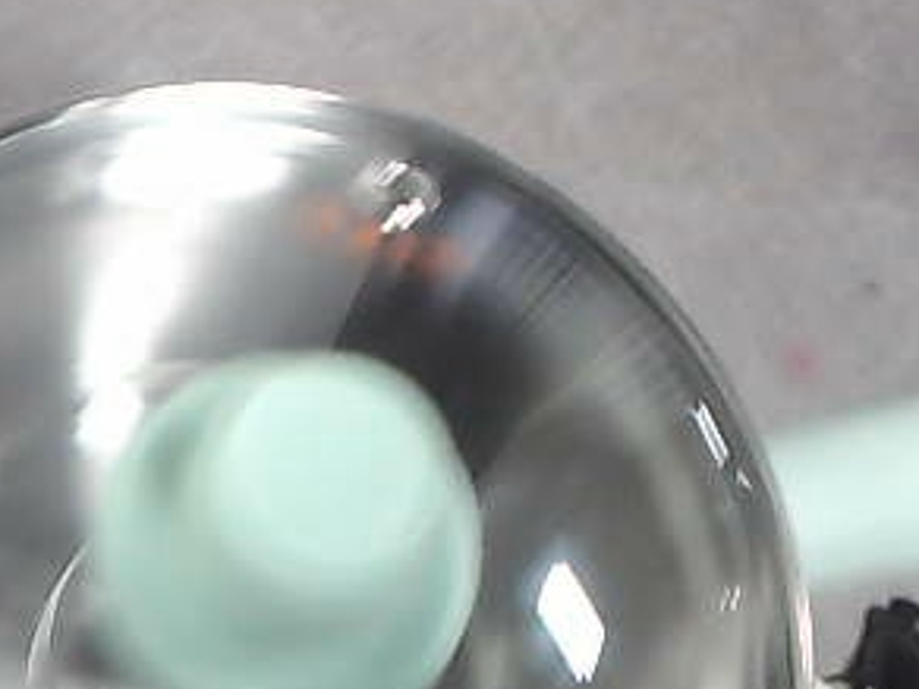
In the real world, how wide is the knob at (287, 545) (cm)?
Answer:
Approximately 4.7 cm.
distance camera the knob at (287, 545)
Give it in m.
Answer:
0.157 m or so.
